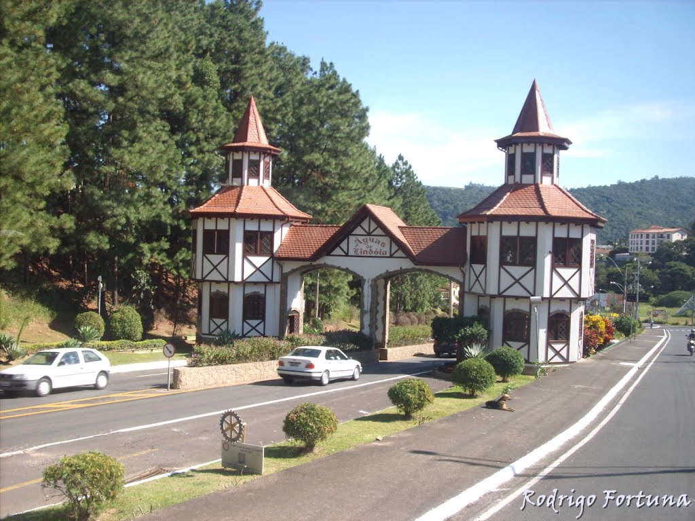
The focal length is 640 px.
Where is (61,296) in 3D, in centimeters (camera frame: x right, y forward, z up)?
(-1543, 3475, -192)

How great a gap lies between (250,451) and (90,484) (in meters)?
3.20

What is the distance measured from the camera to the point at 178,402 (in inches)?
757

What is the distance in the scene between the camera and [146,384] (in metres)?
23.0

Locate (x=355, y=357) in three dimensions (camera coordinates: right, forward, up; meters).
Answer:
(0.40, 30.41, -4.60)

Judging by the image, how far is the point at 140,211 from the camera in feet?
111

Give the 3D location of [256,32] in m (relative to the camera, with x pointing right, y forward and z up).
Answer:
(-6.60, 46.94, 16.59)

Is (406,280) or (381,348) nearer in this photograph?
(381,348)

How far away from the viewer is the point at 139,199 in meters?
34.0

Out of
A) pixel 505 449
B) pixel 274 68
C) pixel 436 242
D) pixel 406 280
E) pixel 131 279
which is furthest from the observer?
pixel 406 280

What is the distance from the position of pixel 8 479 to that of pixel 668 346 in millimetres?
46303

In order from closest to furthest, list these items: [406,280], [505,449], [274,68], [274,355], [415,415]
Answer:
[505,449], [415,415], [274,355], [274,68], [406,280]

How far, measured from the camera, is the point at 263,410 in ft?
59.1

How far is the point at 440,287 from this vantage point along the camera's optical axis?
229 ft

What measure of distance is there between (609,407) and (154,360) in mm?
19635

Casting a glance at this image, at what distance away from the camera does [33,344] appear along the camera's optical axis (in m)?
27.1

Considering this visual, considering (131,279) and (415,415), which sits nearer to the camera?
(415,415)

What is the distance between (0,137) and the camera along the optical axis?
79.4 ft

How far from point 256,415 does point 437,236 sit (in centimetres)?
1652

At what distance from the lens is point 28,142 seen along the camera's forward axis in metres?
25.8

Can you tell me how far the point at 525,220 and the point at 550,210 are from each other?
3.82 ft

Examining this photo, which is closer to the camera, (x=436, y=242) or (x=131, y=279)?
(x=436, y=242)

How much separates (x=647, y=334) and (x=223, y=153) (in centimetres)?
4324
